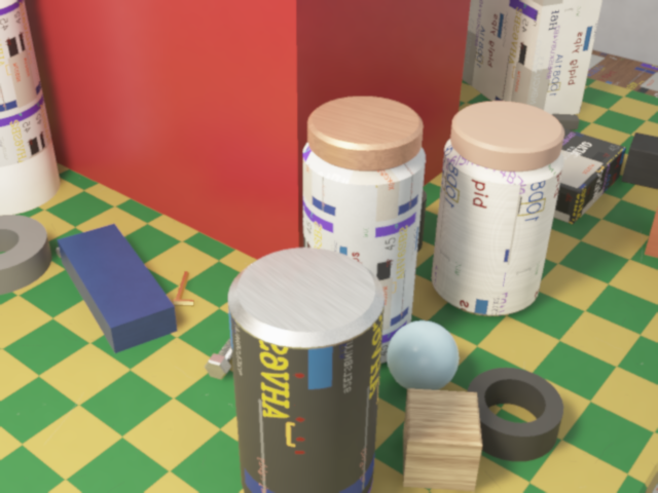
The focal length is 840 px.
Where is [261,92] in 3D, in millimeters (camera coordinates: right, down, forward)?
(-40, -91, 497)

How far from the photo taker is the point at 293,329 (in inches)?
12.95

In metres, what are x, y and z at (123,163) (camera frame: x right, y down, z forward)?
(-0.153, -0.062, 0.622)

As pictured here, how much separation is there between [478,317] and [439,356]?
0.09m

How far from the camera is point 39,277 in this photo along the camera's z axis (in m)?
0.55

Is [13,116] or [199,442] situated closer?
[199,442]

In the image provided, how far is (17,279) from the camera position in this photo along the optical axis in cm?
54.0

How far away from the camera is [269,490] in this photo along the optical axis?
38.2 cm

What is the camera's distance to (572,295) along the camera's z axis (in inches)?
21.51

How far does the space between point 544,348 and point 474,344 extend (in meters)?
0.04

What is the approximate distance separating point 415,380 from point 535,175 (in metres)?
0.13

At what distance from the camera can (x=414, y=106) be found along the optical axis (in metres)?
0.60

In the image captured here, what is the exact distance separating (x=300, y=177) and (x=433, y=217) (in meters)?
0.14

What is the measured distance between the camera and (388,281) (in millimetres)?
449

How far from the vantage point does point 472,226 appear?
0.49m

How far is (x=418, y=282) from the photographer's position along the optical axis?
21.86 inches

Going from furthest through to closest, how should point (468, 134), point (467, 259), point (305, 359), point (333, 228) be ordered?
1. point (467, 259)
2. point (468, 134)
3. point (333, 228)
4. point (305, 359)

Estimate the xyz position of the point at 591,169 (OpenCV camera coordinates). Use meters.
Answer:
(0.196, -0.057, 0.625)

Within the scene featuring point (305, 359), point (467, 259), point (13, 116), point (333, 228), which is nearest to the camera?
point (305, 359)

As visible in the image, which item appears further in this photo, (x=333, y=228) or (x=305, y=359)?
(x=333, y=228)

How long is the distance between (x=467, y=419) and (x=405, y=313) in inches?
3.36

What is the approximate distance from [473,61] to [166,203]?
1.153 ft
